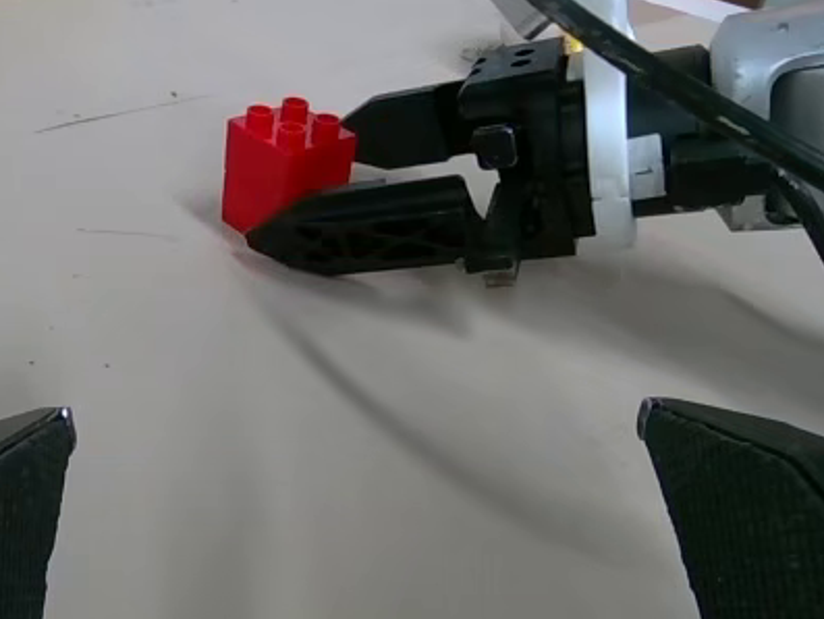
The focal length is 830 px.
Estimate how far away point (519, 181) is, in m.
0.24
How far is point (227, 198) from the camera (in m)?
0.28
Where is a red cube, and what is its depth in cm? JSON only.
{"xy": [285, 150], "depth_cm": 24.9}
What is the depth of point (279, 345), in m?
0.24
